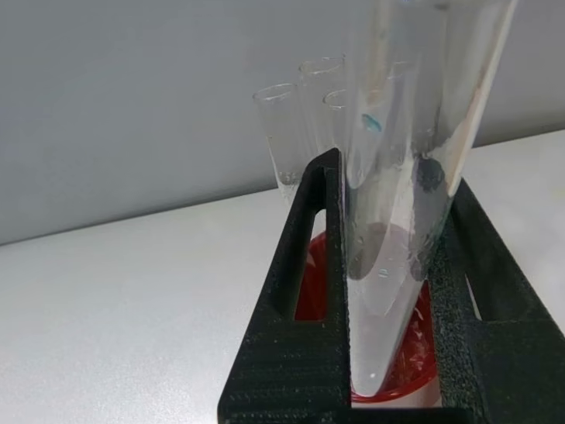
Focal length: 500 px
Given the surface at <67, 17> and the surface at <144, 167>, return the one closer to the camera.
the surface at <67, 17>
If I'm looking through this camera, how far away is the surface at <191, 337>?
13.0 in
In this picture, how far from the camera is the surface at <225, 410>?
2.8 in
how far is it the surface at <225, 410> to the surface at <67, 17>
9.6 in
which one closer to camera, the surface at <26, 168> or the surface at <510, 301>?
the surface at <510, 301>
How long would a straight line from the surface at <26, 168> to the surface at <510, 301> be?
13.3 in
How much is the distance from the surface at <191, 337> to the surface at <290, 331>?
10.3 in
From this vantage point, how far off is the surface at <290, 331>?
3.2 in
